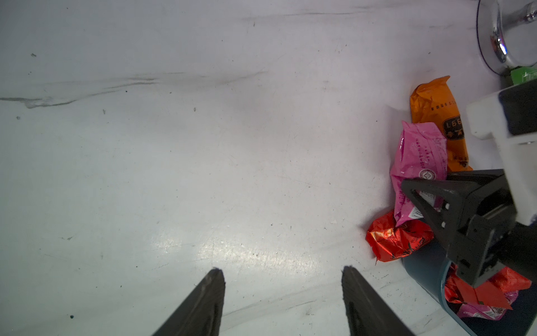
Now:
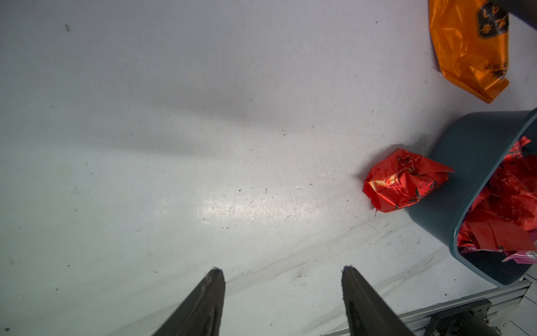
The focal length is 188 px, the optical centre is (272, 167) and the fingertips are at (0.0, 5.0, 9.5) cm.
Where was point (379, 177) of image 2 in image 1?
[379, 229]
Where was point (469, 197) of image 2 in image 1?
[450, 254]
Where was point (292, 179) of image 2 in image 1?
[311, 222]
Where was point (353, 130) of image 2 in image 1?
[359, 189]
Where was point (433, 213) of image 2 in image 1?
[425, 269]
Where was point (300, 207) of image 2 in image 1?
[314, 246]
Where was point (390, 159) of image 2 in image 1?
[387, 216]
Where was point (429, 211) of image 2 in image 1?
[422, 267]
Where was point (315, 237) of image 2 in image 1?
[324, 276]
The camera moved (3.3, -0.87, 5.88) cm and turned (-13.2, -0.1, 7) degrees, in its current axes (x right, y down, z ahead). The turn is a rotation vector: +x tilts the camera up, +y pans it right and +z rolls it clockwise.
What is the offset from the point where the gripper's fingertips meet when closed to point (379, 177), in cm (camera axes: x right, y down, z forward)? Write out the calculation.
In image 1: (379, 229)
Lens distortion: small
Without the rotation = (379, 229) rotated by (13.2, 0.1, -7) degrees = (379, 171)
Disparity in y = 171 − 177 = -6 px, too small to triangulate
Depth by eye ≈ 19.2 cm
Right of the camera = (x − centre x) × depth ÷ focal length = (379 − 272) × 19.2 ÷ 188 = 10.9 cm
Down from the camera = (y − centre y) × depth ÷ focal length = (177 − 167) × 19.2 ÷ 188 = 1.0 cm
From the fingertips = (right, down, depth) − fingertips = (10.9, 1.0, 19.2) − (0.0, 5.0, 9.5) = (10.9, -4.0, 9.7) cm
Is that point where the fingertips would close? no
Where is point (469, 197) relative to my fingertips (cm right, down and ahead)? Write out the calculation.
In image 1: (450, 254)
Lens distortion: small
Without the rotation = (450, 254) rotated by (13.2, 0.1, -7) degrees = (446, 186)
Disparity in x = 446 − 469 = -23 px
Pixels from centre = 446 − 272 = 174 px
Depth = (focal length × move right − pixels from centre × move ahead) ÷ disparity = (188 × 3.3 − 174 × 5.88) ÷ (-23) = (620.4 − 1023.12) ÷ (-23) = -402.72 ÷ (-23) = 17.5 cm
Right of the camera ≈ 18.4 cm
Down from the camera ≈ 2.6 cm
From the fingertips = (right, down, depth) − fingertips = (18.4, 2.6, 17.5) − (0.0, 5.0, 9.5) = (18.4, -2.4, 8.0) cm
Is that point where the fingertips would close? no
